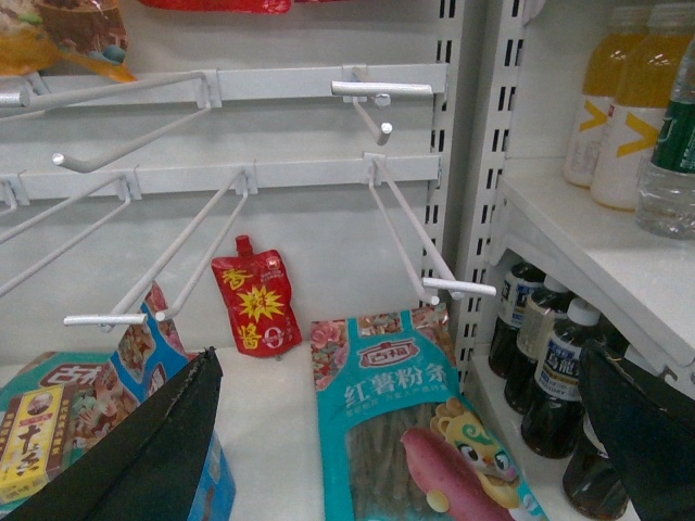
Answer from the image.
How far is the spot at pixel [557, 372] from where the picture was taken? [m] roughly 0.476 m
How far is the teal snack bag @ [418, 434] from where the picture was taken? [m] roughly 0.442 m
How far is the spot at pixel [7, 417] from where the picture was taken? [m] roughly 0.437 m
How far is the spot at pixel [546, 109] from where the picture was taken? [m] roughly 0.521 m
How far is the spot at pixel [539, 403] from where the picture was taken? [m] roughly 0.516 m
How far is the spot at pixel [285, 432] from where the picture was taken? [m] roughly 0.508 m
